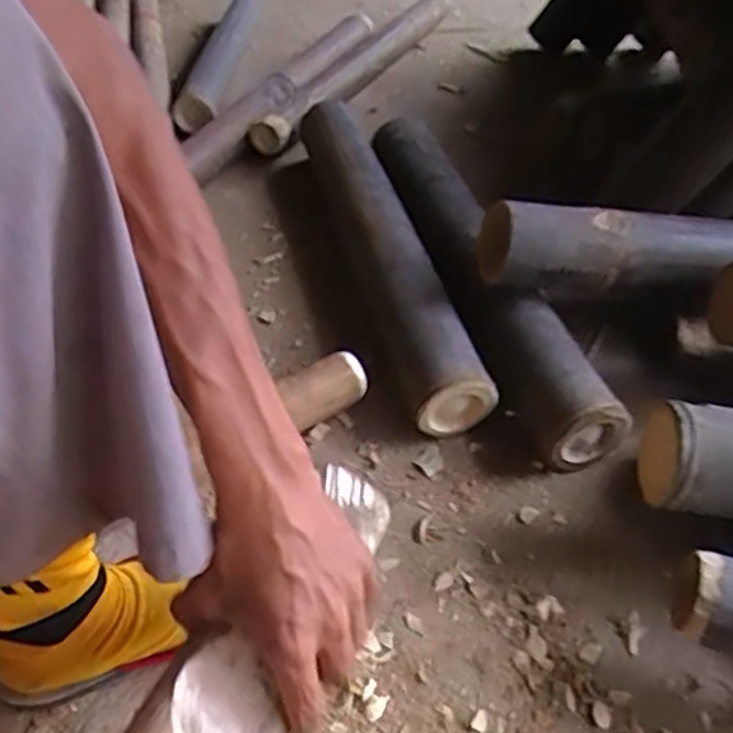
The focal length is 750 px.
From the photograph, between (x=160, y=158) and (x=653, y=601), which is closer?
(x=160, y=158)

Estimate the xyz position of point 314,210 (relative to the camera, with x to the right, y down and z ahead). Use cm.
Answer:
(-6.2, -18.7, 89.8)

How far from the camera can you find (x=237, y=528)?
36.4 centimetres

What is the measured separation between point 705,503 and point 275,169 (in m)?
0.687

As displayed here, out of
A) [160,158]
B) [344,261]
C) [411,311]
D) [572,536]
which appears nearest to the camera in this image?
[160,158]

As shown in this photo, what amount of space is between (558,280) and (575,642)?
1.038ft

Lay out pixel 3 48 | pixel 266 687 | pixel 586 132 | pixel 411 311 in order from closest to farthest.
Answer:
1. pixel 3 48
2. pixel 266 687
3. pixel 411 311
4. pixel 586 132

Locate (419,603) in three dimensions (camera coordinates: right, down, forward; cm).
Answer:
(4.1, 18.4, 58.1)

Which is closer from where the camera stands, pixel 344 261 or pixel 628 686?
pixel 628 686

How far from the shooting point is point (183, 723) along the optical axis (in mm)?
362

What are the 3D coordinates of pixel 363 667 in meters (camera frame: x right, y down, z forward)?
(-0.002, 0.220, 0.548)

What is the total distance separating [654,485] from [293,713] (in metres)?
0.315

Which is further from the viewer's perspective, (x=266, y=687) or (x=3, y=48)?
(x=266, y=687)

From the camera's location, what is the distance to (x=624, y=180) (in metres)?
0.926

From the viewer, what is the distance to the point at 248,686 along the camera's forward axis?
1.286 ft

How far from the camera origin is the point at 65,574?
0.433m

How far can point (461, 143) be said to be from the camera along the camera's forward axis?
1.086 meters

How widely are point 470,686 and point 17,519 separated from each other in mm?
343

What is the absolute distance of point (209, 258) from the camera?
0.364 meters

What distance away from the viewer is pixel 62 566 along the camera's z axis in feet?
1.408

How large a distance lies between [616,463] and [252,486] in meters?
0.408

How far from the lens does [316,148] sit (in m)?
0.957

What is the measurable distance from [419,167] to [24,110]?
0.719m
